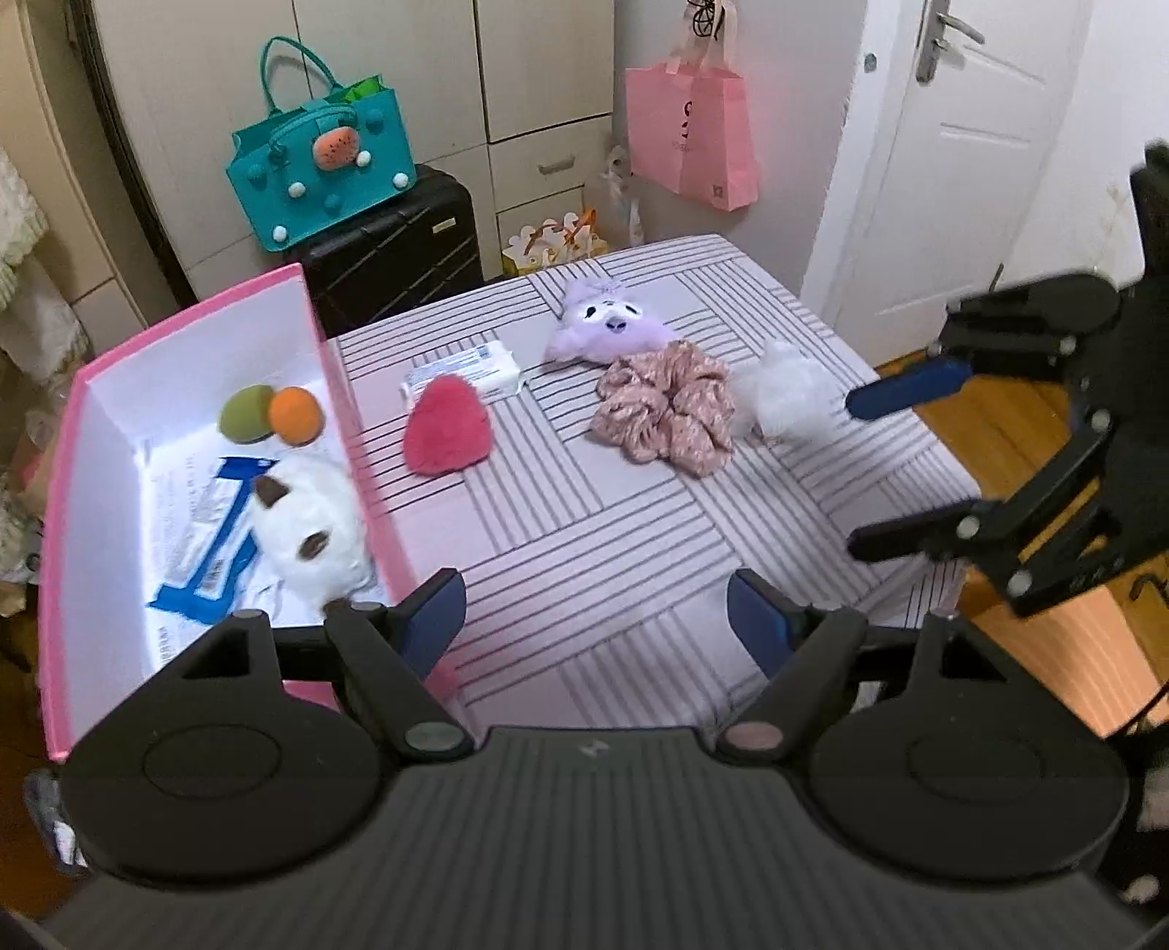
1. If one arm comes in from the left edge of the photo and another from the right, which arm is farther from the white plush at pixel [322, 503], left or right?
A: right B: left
A
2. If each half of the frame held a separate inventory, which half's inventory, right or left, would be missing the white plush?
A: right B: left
A
